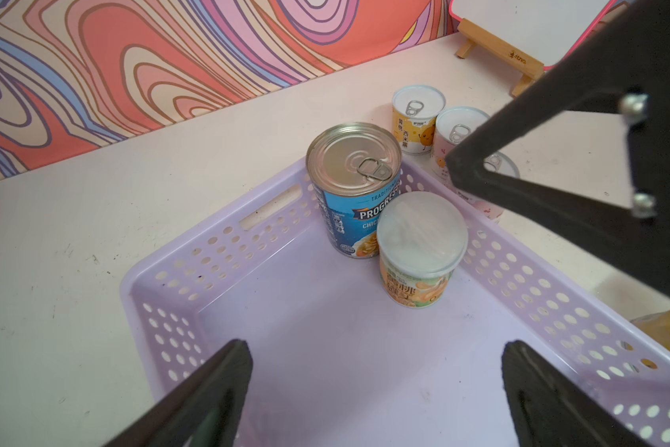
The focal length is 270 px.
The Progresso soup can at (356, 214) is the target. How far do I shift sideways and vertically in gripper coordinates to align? Left 1.6 cm / down 2.4 cm.
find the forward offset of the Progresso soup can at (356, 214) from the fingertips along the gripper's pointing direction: 14.1 cm.
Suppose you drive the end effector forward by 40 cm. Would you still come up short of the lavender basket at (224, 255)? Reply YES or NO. NO.
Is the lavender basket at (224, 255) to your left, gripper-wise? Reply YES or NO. YES.
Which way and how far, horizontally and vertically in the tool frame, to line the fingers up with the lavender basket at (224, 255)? Left 14.2 cm / down 6.5 cm.
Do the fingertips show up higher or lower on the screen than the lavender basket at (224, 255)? Lower.
